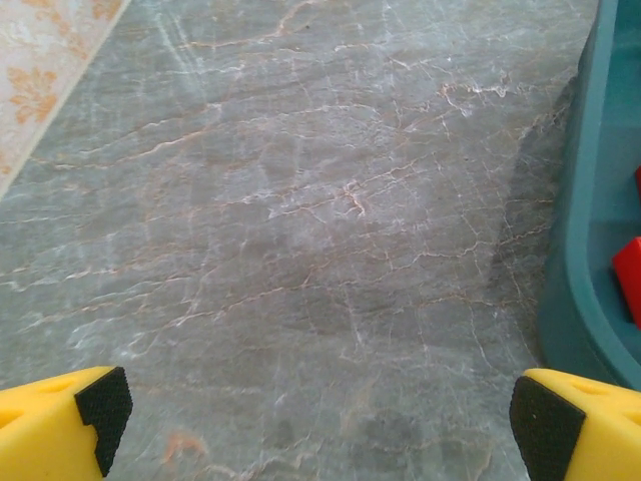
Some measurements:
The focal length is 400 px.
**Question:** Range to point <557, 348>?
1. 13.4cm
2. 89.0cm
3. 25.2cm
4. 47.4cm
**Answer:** 1

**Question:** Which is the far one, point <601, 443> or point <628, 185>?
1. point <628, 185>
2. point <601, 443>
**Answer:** 1

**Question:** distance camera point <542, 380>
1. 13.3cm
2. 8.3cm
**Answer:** 2

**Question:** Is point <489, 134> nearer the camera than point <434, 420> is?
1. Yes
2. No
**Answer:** 2

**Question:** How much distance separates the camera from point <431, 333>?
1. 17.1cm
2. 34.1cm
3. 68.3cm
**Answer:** 1

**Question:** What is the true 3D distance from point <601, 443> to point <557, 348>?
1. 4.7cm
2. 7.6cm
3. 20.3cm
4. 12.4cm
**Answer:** 2

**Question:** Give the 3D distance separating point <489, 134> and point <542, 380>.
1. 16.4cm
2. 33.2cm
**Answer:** 1

